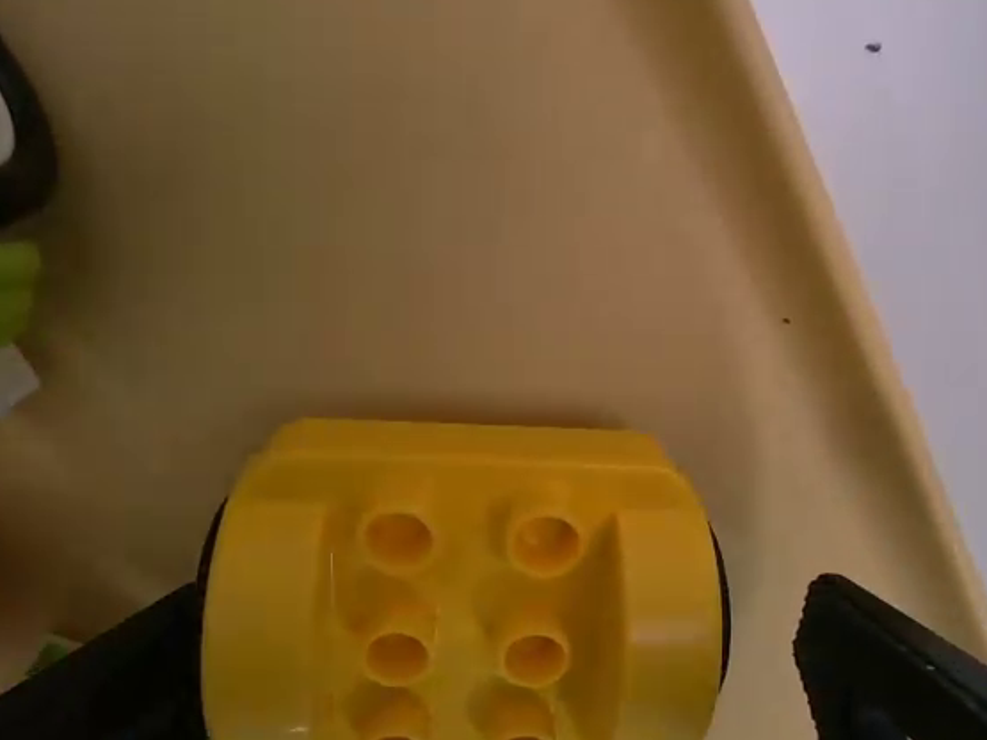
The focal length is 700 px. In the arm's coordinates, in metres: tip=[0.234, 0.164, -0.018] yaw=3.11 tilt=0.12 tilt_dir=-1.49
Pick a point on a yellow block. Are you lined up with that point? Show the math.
Yellow block: pixel (468, 600)
Going straight down, the gripper lands at: (513, 618)
Offset right in the image ≈ -0.005 m
Offset up in the image ≈ 0.011 m
Image right, in the arm's axes = (cos(yaw), sin(yaw)) = (cos(3.11), sin(3.11)) = (-1.000, 0.032)
Image up, in the arm's axes = (-sin(yaw), cos(yaw)) = (-0.032, -1.000)
Move = offset right × image right + offset up × image up = -0.005 × (-1.000, 0.032) + 0.011 × (-0.032, -1.000) = (0.005, -0.011) m
New position = tip + move = (0.234, 0.164) + (0.005, -0.011) = (0.239, 0.153) m
Length of the move = √(0.005² + (-0.011)²) = 0.012 m
Lined up (within 0.02 m)? 0.012 < 0.02, so yes
